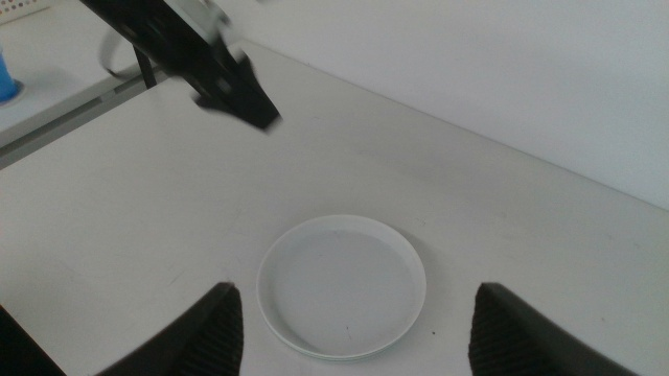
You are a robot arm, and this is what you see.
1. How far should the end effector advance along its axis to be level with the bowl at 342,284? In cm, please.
36.6 cm.
